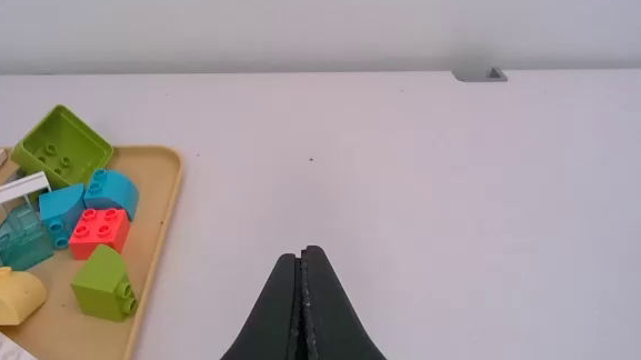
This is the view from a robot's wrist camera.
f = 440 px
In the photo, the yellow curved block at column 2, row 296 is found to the left of the gripper.
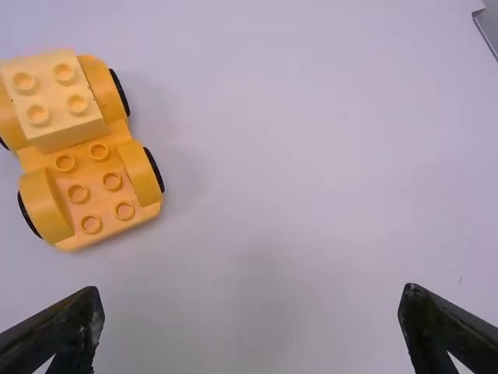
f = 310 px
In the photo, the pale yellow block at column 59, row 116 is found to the left of the gripper.
